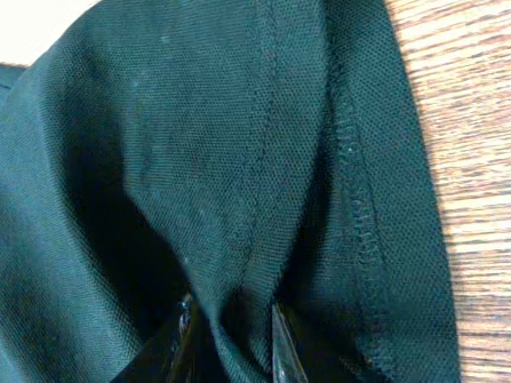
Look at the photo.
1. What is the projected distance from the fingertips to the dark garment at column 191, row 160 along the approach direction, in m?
0.030 metres
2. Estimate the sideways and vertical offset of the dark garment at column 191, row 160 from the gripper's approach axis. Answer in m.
0.015 metres left, 0.029 metres up
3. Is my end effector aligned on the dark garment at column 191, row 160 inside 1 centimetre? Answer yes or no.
no
